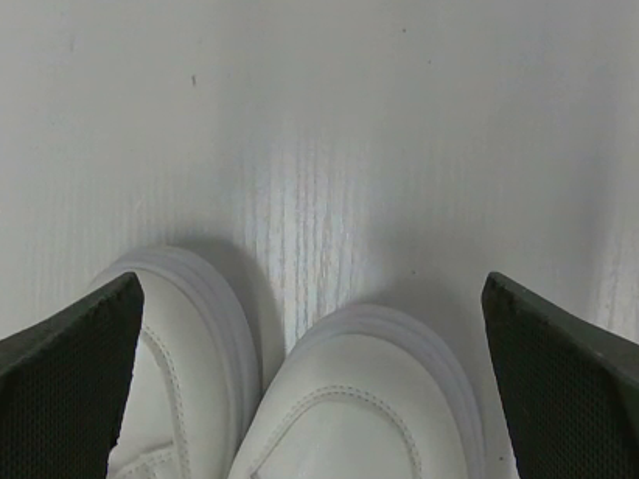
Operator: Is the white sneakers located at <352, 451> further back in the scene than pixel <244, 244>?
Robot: No.
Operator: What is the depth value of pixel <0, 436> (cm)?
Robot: About 8.5 centimetres.
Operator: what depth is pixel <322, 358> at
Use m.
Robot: About 0.200 metres.
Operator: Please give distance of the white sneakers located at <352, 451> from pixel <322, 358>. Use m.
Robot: About 0.030 metres.
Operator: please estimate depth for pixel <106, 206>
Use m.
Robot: About 0.265 metres.
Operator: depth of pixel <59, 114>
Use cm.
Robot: About 26.9 centimetres.
